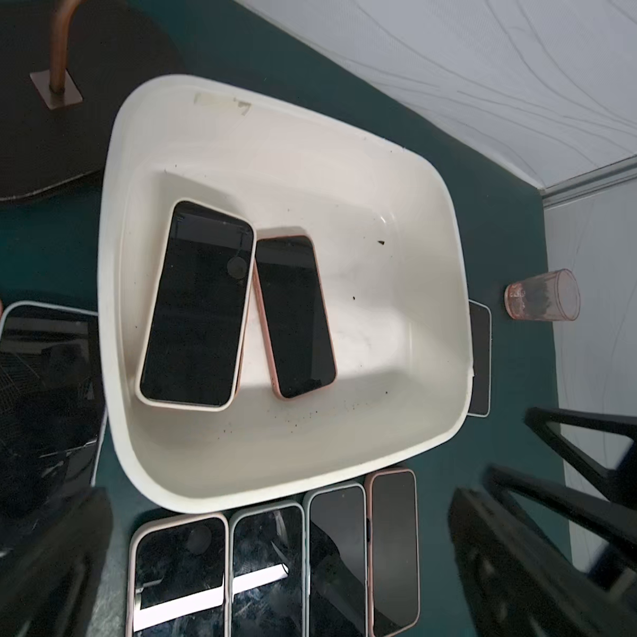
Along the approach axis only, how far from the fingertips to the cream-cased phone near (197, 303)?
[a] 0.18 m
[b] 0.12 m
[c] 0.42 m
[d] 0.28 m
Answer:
[a] 0.18 m
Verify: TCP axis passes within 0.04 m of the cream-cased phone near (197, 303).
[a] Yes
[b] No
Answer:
[b] No
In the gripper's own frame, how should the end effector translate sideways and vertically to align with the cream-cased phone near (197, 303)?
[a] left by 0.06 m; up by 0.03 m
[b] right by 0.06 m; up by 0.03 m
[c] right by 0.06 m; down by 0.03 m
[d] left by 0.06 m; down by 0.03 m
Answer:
[d] left by 0.06 m; down by 0.03 m
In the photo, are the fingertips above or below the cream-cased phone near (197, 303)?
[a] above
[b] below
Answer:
[b] below
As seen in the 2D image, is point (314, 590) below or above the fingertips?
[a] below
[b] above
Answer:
[a] below
